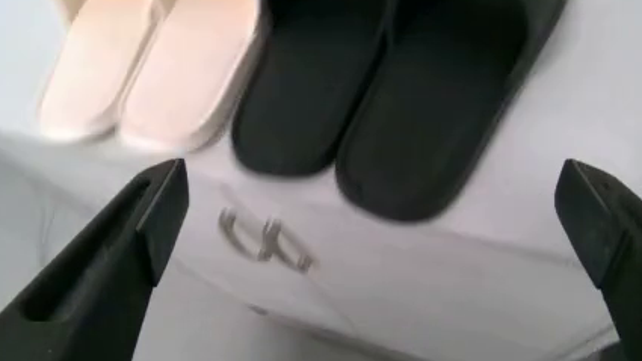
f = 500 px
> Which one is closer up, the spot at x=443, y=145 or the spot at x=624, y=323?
spot at x=624, y=323
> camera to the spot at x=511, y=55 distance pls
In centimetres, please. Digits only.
35.1
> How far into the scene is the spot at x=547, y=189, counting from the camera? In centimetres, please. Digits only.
34.4
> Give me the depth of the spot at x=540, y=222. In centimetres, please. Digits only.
33.4
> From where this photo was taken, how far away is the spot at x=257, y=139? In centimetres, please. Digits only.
37.9
